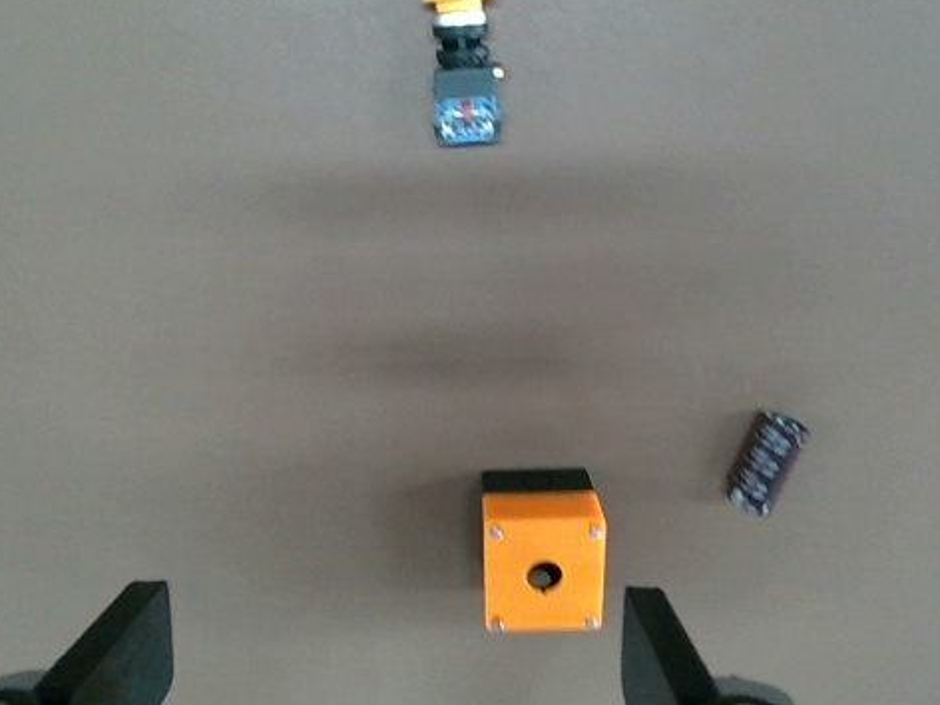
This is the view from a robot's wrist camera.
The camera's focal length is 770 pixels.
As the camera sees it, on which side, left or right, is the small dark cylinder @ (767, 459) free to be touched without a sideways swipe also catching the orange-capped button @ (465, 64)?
right
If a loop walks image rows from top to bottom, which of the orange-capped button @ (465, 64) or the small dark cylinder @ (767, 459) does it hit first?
the orange-capped button
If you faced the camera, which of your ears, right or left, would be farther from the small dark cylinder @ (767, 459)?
right
